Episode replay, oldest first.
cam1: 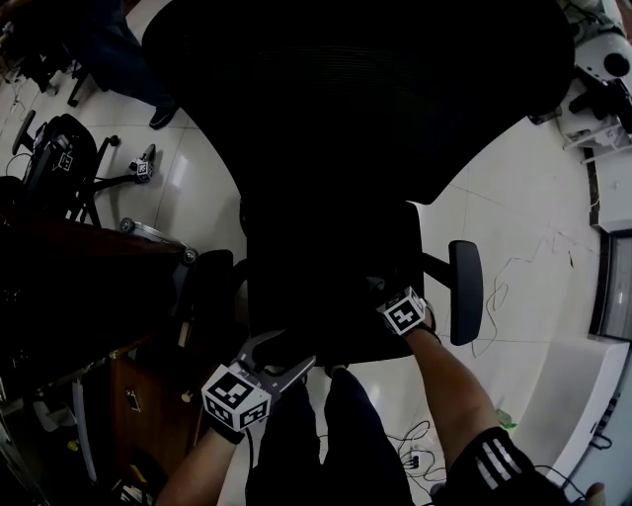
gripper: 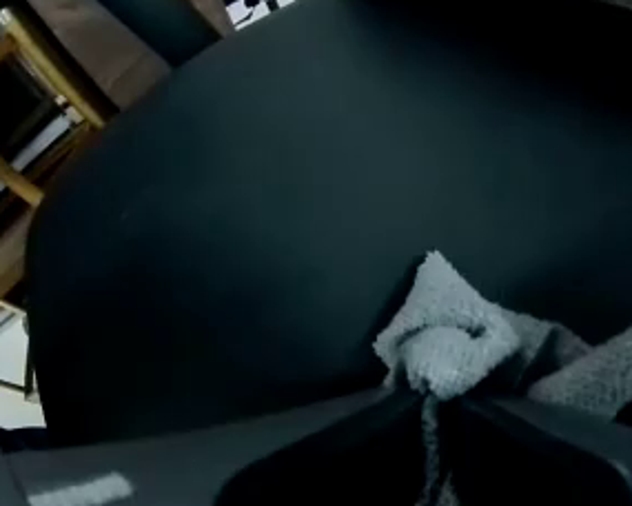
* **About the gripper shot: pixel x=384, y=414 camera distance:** 0.088 m
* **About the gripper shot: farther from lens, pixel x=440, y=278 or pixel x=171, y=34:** Pixel x=171, y=34
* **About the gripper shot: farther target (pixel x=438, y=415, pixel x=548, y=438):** Pixel x=438, y=415
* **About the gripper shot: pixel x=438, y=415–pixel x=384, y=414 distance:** 0.021 m
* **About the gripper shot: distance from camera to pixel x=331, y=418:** 0.083 m
